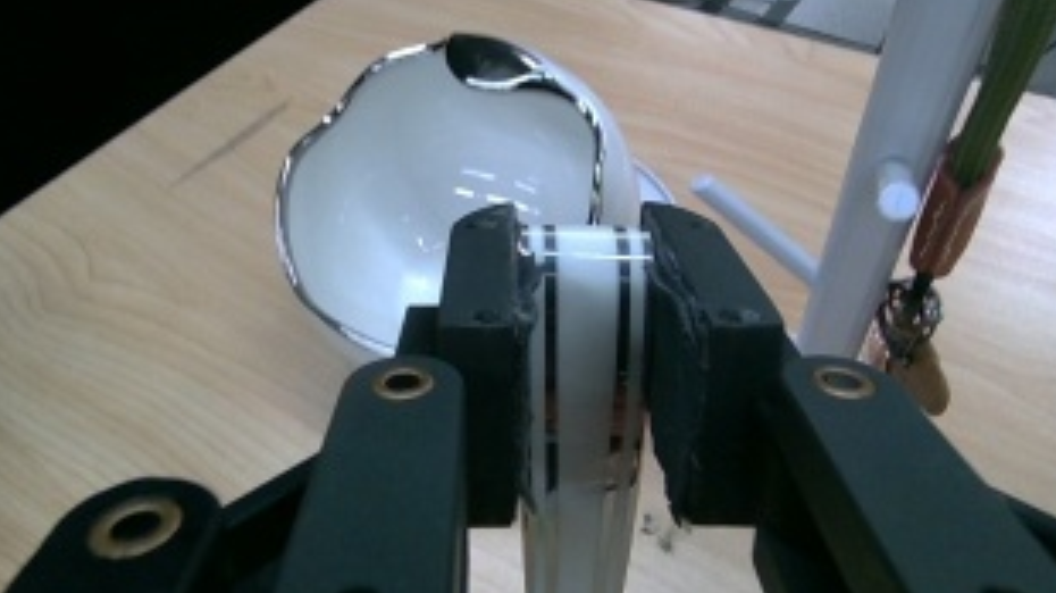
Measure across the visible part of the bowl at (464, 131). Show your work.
Actual span ≈ 12.7 cm
Opposite edges: (284, 259), (594, 95)
Span in pixels = √((594 − 284)² + (259 − 95)²) = 351 px
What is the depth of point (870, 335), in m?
0.236
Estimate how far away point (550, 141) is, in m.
0.280
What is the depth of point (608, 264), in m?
0.090
